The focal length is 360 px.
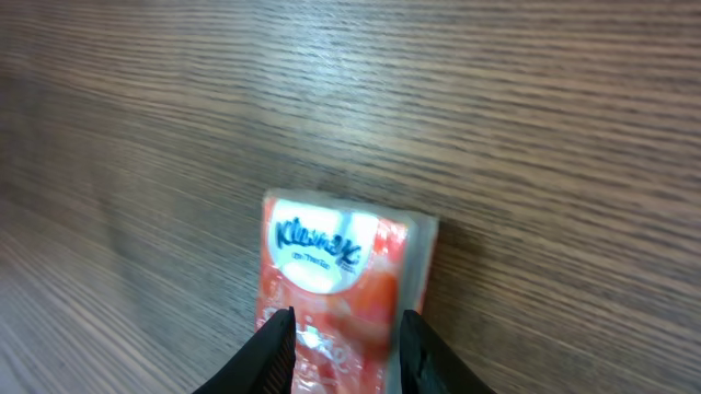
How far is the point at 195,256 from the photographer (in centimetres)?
17.3

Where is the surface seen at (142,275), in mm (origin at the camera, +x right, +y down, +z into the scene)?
(-113, 44, 195)

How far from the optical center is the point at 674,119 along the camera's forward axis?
0.087 m

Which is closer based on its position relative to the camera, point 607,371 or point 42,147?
point 607,371

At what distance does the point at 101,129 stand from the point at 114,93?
2.4 cm

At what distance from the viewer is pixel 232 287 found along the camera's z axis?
163 millimetres

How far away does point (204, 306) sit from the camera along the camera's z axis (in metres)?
0.173

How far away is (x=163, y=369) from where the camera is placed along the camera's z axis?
0.634 ft

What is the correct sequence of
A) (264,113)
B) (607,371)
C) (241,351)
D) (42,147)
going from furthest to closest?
(42,147)
(264,113)
(607,371)
(241,351)

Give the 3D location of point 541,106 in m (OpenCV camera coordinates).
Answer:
(0.055, -0.025, 0.100)

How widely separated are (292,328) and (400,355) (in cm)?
2.9

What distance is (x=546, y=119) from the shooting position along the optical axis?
10.0 centimetres

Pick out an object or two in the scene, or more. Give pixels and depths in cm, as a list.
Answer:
- Kleenex tissue pack (342, 257): 9.9 cm

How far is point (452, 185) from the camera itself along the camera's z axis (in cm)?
11.3

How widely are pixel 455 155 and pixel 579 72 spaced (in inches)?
1.56

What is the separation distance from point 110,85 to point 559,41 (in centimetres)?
21.6

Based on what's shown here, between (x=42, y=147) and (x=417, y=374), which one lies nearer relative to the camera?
(x=417, y=374)

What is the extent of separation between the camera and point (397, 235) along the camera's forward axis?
3.71 inches
